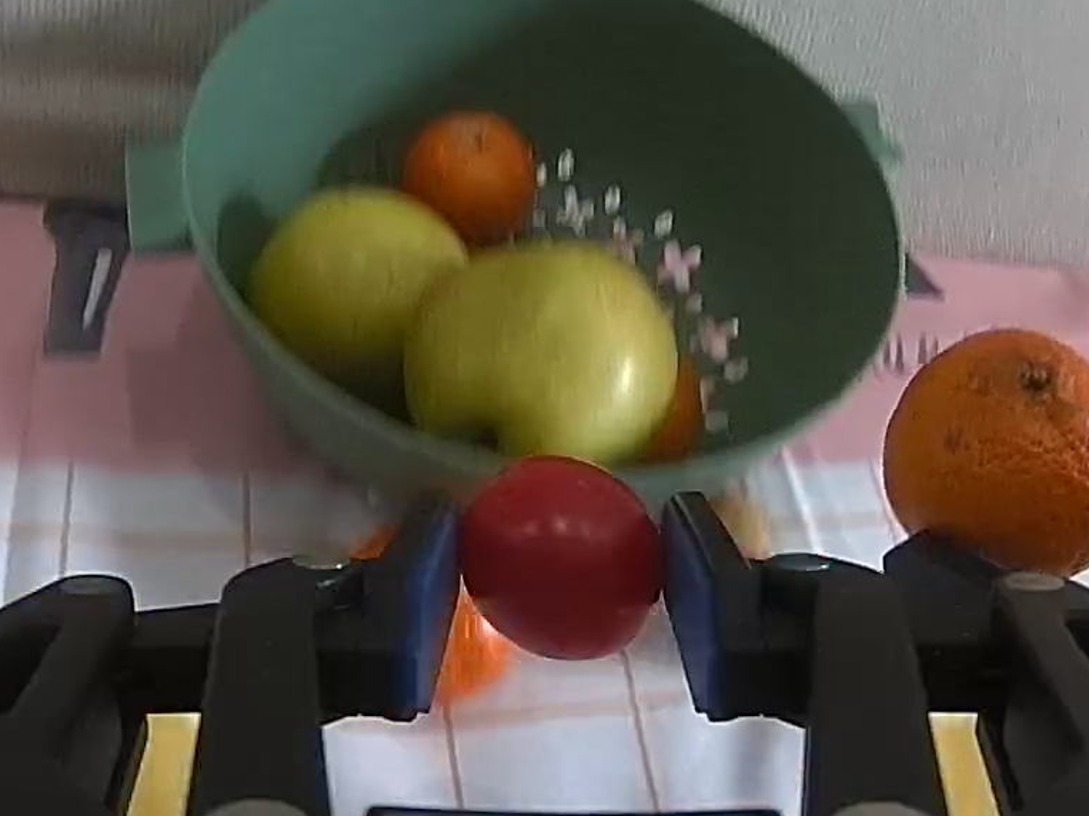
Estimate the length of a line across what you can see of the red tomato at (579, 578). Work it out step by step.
True size ≈ 2.8 cm
Edges: (494, 480), (631, 637)
Size in the image = √((631 - 494)² + (637 - 480)²) = 208 px
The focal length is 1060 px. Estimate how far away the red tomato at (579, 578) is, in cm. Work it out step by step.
Distance = focal length × true size / size in the image = 1060 × 2.8 / 208 = 14.3 cm
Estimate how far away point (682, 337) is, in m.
0.343
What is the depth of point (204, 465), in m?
0.275
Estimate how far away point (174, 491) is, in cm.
26.7
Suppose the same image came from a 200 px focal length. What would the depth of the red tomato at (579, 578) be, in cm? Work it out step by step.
Distance = focal length × true size / size in the image = 200 × 2.8 / 208 = 2.7 cm
